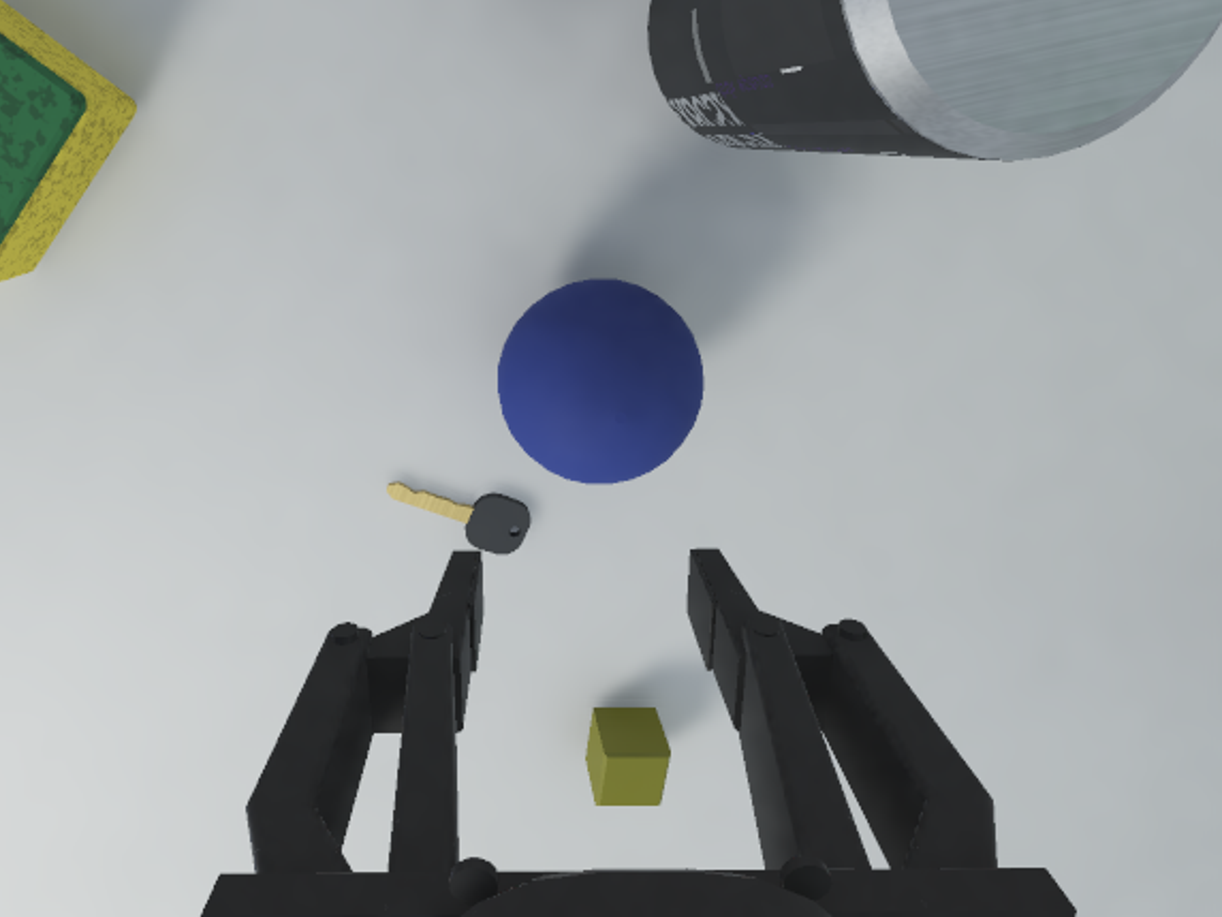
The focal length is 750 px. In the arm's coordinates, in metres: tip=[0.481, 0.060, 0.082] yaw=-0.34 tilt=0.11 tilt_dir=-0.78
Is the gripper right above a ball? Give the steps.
Ball: pixel (601, 381)
Spot straight below the gripper: (553, 472)
Error right in the image ≈ 0.009 m
Error up in the image ≈ 0.034 m
Image right, in the arm's axes = (cos(yaw), sin(yaw)) = (cos(-0.34), sin(-0.34)) = (0.943, -0.333)
Image up, in the arm's axes = (-sin(yaw), cos(yaw)) = (0.333, 0.943)
Move = error right · image right + error up · image up = 0.009 · (0.943, -0.333) + 0.034 · (0.333, 0.943) = (0.020, 0.029) m
Target = tip + move = (0.481, 0.060) + (0.020, 0.029) = (0.501, 0.089) m
Length of the move = √(0.020² + 0.029²) = 0.035 m
Lined up (within 0.02 m)? 0.035 ≥ 0.02, so no
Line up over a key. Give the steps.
Key: pixel (477, 518)
Spot straight below the gripper: (553, 472)
Error right in the image ≈ -0.023 m
Error up in the image ≈ -0.031 m
Image right, in the arm's axes = (cos(yaw), sin(yaw)) = (cos(-0.34), sin(-0.34)) = (0.943, -0.333)
Image up, in the arm's axes = (-sin(yaw), cos(yaw)) = (0.333, 0.943)
Move = error right · image right + error up · image up = -0.023 · (0.943, -0.333) + (-0.031) · (0.333, 0.943) = (-0.032, -0.022) m
Target = tip + move = (0.481, 0.060) + (-0.032, -0.022) = (0.449, 0.038) m
Length of the move = √((-0.032)² + (-0.022)²) = 0.039 m
Lined up before moving (within 0.02 m)? 0.039 ≥ 0.02, so no
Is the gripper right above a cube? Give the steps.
Cube: pixel (627, 757)
Spot straight below the gripper: (553, 472)
Error right in the image ≈ 0.028 m
Error up in the image ≈ -0.121 m
Image right, in the arm's axes = (cos(yaw), sin(yaw)) = (cos(-0.34), sin(-0.34)) = (0.943, -0.333)
Image up, in the arm's axes = (-sin(yaw), cos(yaw)) = (0.333, 0.943)
Move = error right · image right + error up · image up = 0.028 · (0.943, -0.333) + (-0.121) · (0.333, 0.943) = (-0.014, -0.123) m
Target = tip + move = (0.481, 0.060) + (-0.014, -0.123) = (0.467, -0.063) m
Length of the move = √((-0.014)² + (-0.123)²) = 0.124 m
Lined up (within 0.02 m)? 0.124 ≥ 0.02, so no
